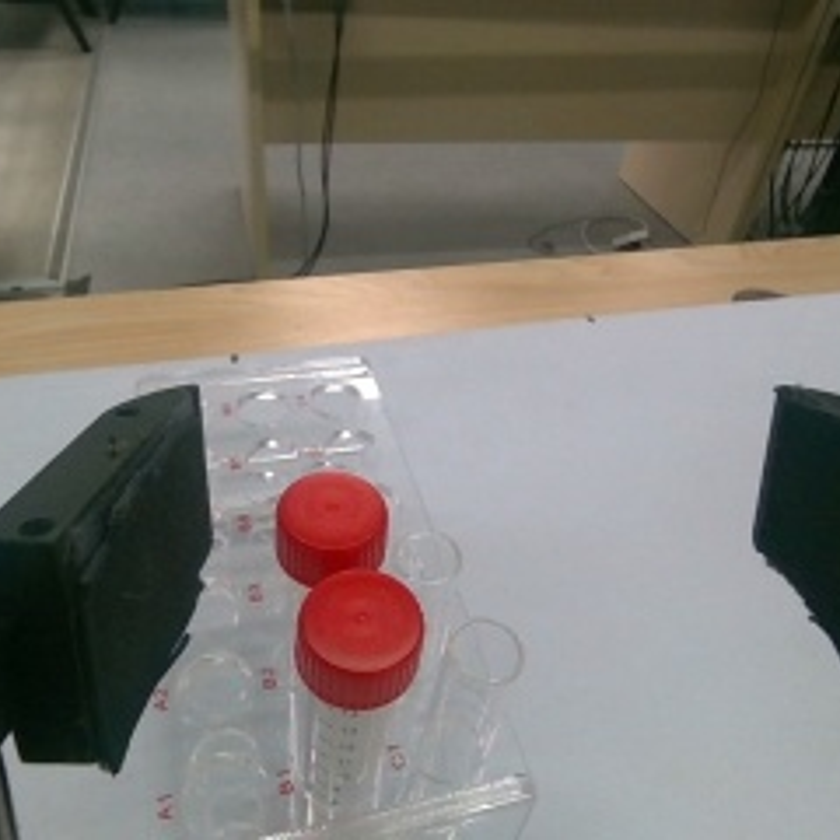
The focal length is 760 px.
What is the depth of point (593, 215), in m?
2.062
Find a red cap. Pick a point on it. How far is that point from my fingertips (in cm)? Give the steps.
Where the fingertips would meet: pixel (475, 463), depth: about 11.2 cm
Red cap: pixel (362, 624), depth: about 12.2 cm
Forward = object depth - fingertip depth = 12.2 - 11.2 = 1.0 cm
Right of the fingertips: about -1.7 cm
Down from the fingertips: about 2.7 cm
Straight-line distance = sqrt(forward^2 + right^2 + down^2) = sqrt(1.0^2 + (-1.7)^2 + 2.7^2) = 3.3 cm
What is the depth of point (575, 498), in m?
0.322
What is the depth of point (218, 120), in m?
2.444
